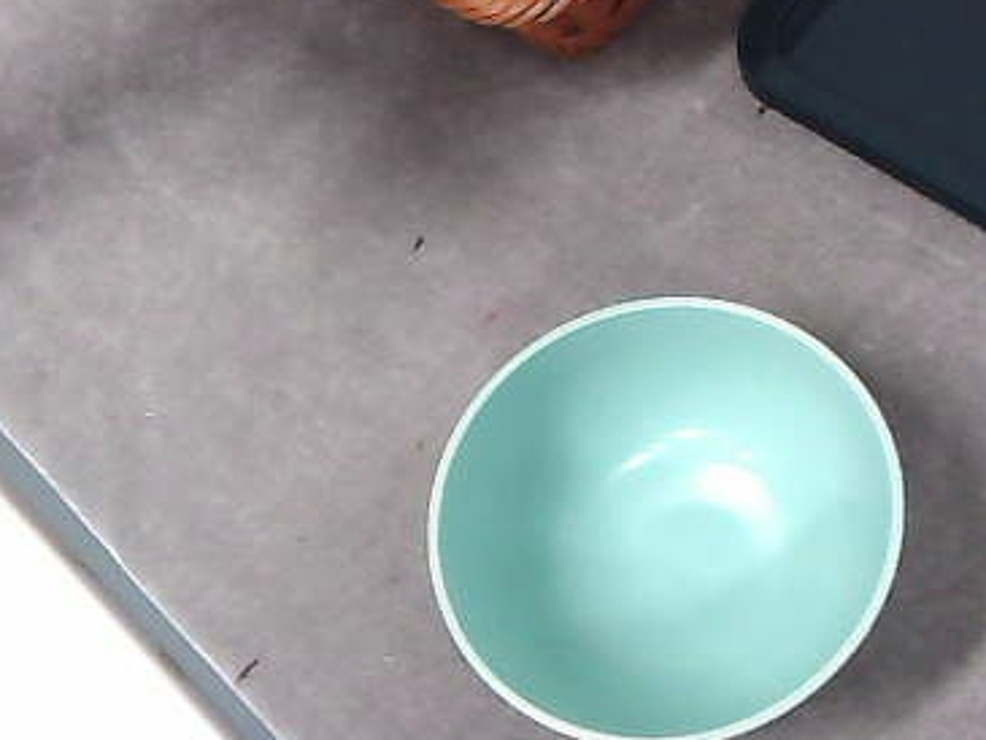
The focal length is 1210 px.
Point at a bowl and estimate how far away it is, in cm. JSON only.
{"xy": [668, 500], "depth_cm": 36.3}
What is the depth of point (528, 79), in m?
0.435
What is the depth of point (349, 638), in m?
0.383
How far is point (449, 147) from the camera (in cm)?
43.6
